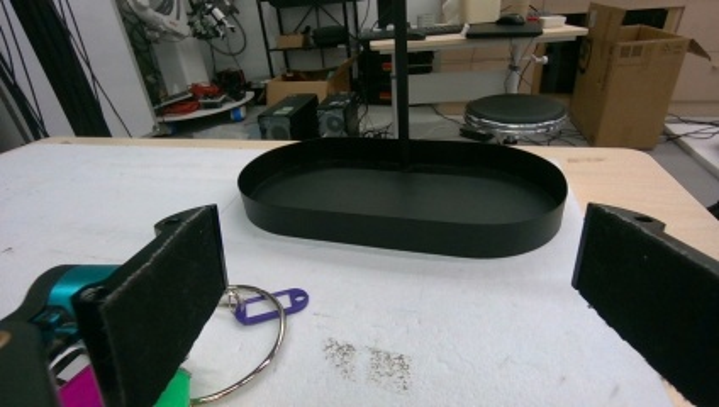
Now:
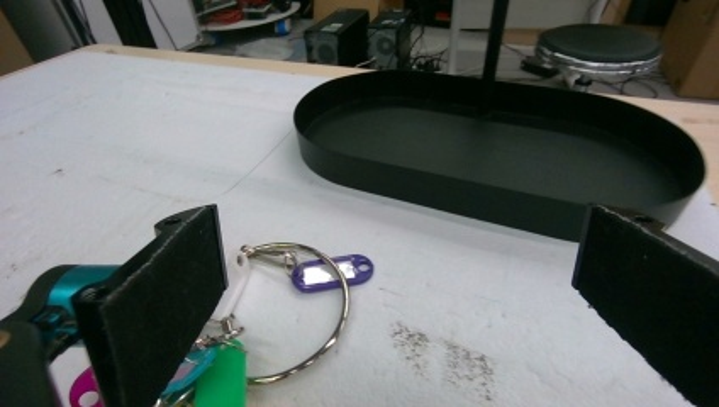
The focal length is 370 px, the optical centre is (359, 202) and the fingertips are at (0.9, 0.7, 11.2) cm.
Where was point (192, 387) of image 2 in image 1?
out of view
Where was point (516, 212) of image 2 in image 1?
[428, 239]
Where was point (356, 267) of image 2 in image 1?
[293, 298]
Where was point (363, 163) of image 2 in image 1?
[299, 212]
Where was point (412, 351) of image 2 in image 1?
[341, 360]
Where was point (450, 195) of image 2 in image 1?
[373, 231]
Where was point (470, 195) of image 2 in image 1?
[389, 229]
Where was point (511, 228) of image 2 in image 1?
[426, 253]
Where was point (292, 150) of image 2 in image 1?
[238, 211]
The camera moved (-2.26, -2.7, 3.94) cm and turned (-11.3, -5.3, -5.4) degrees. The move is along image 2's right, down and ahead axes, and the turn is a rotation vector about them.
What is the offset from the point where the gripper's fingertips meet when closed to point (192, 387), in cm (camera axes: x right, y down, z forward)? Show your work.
Same point in image 1: out of view, so can't triangulate
Estimated depth ≈ 15.3 cm
Right of the camera = (x - centre x) * depth / focal length = (192 - 359) * 15.3 / 370 = -6.9 cm
Down from the camera = (y - centre y) * depth / focal length = (387 - 202) * 15.3 / 370 = 7.7 cm
From the fingertips = (right, down, depth) - fingertips = (-6.9, 7.7, 15.3) - (0.9, 0.7, 11.2) = (-7.8, 7.0, 4.1) cm
Between the fingers? no
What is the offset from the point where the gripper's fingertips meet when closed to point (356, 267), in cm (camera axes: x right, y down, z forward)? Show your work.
Same point in image 1: (293, 298)
Lens distortion: small
Corrected for the turn = (293, 298) rotated by (11.3, 5.3, 5.4) degrees = (324, 218)
Disparity in y = 218 - 267 = -49 px
Pixels from centre = 218 - 202 = 16 px
Depth = (focal length * move down - pixels from centre * move ahead) / disparity = (370 * (-2.7) - 16 * 3.94) / (-49) = (-999 - 63.04) / (-49) = -1062.04 / (-49) = 21.7 cm
Right of the camera = (x - centre x) * depth / focal length = (356 - 359) * 21.7 / 370 = -0.2 cm
Down from the camera = (y - centre y) * depth / focal length = (267 - 202) * 21.7 / 370 = 3.8 cm
From the fingertips = (right, down, depth) - fingertips = (-0.2, 3.8, 21.7) - (0.9, 0.7, 11.2) = (-1.1, 3.1, 10.5) cm
Between the fingers? no
